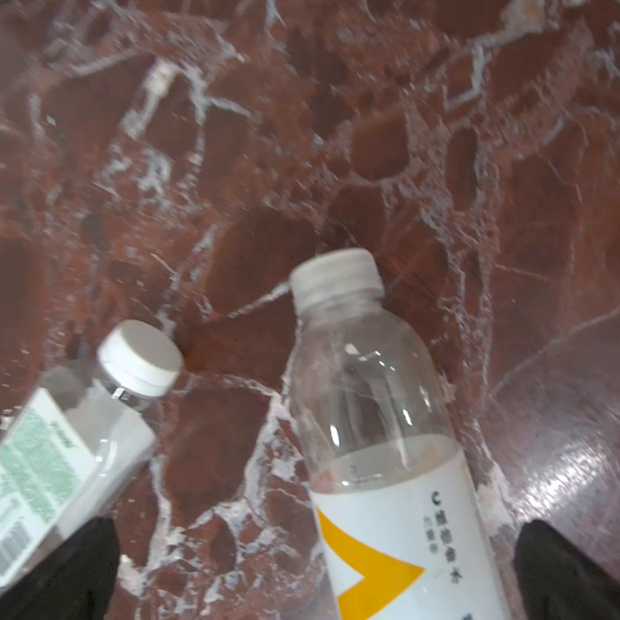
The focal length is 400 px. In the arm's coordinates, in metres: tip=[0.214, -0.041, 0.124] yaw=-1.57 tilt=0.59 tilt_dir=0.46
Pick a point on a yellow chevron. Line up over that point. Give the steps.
Yellow chevron: at (382, 577)
Going straight down, the gripper lands at: (352, 457)
Error right in the picture ≈ 0.012 m
Error up in the picture ≈ -0.036 m
Picture right, in the arm's axes = (cos(yaw), sin(yaw)) = (cos(-1.57), sin(-1.57)) = (0.001, -1.000)
Picture up, in the arm's axes = (-sin(yaw), cos(yaw)) = (1.000, 0.001)
Move = error right × picture right + error up × picture up = 0.012 × (0.001, -1.000) + (-0.036) × (1.000, 0.001) = (-0.036, -0.012) m
Goal = tip + move = (0.214, -0.041) + (-0.036, -0.012) = (0.178, -0.053) m
Distance to move = √((-0.036)² + (-0.012)²) = 0.038 m
Lined up to begin with (within 0.02 m)? 0.038 ≥ 0.02, so no
